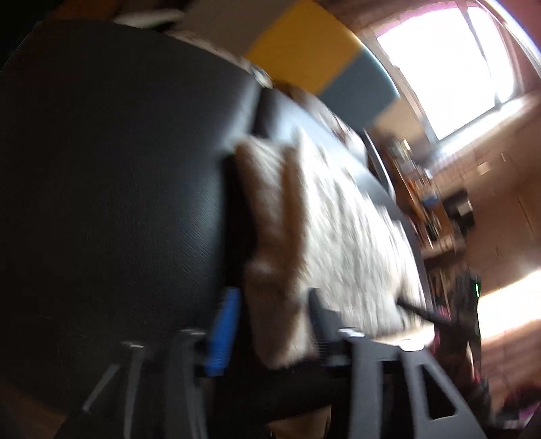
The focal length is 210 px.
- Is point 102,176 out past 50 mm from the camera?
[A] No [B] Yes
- [B]
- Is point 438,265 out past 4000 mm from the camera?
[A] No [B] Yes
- [A]
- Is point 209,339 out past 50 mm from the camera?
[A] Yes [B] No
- [A]
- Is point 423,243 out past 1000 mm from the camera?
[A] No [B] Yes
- [B]
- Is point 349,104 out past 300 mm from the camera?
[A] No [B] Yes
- [B]
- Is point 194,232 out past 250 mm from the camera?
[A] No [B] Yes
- [A]
